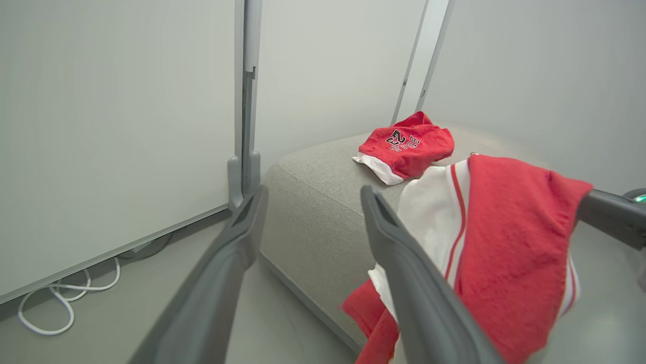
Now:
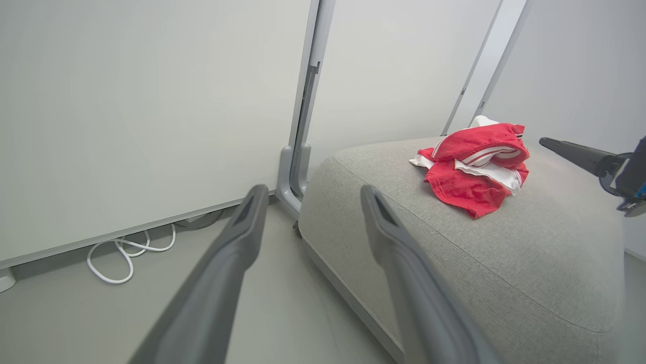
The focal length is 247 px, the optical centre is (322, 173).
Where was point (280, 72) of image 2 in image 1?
[212, 81]
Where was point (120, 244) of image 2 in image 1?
[56, 290]
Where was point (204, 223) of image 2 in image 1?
[151, 251]
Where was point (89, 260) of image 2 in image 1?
[20, 313]
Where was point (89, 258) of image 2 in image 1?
[21, 311]
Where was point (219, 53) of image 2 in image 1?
[137, 67]
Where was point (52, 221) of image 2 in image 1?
out of view
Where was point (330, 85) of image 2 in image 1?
[270, 89]
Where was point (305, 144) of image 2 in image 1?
[253, 152]
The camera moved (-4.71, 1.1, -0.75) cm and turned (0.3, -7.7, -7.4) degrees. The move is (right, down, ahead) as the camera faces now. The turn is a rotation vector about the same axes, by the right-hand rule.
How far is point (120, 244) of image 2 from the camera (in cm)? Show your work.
In image 1: (56, 290)
Lens distortion: too large to triangulate
Depth by eye ≈ 62.3 cm
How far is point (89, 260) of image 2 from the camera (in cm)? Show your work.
In image 1: (20, 313)
Lens distortion: too large to triangulate
Depth by eye ≈ 56.9 cm
